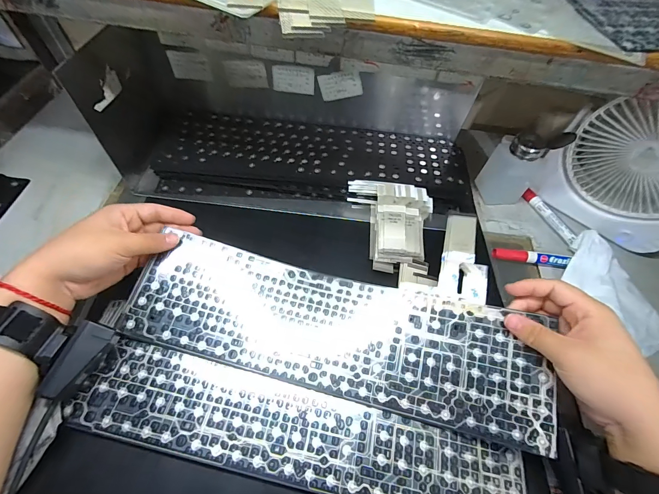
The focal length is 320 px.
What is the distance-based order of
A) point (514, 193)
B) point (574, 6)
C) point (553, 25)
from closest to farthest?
point (553, 25)
point (574, 6)
point (514, 193)

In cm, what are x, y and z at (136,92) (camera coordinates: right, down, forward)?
(-26.1, -20.9, 43.5)

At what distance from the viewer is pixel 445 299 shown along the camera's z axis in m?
0.343

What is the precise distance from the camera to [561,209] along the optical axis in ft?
1.614

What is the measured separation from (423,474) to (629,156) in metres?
0.445

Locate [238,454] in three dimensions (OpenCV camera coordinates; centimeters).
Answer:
(-8.1, 18.5, 28.6)

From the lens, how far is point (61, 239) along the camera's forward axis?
303 millimetres

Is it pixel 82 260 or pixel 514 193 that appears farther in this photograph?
pixel 514 193

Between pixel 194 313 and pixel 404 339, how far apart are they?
0.226 metres

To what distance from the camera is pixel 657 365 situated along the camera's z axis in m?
0.412

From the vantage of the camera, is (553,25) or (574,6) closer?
(553,25)

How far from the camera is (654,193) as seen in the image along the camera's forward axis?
0.411 m

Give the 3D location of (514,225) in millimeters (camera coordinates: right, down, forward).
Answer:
(277, -32, 480)

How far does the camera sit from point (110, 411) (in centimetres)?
29.8

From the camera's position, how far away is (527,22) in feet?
0.859

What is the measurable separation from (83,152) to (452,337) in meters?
0.555

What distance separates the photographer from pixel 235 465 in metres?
0.282

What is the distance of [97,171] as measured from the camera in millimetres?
462

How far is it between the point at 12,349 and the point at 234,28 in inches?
12.86

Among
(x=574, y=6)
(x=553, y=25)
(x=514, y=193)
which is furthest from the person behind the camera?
(x=514, y=193)

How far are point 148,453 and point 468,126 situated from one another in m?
0.707

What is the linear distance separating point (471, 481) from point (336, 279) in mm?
227
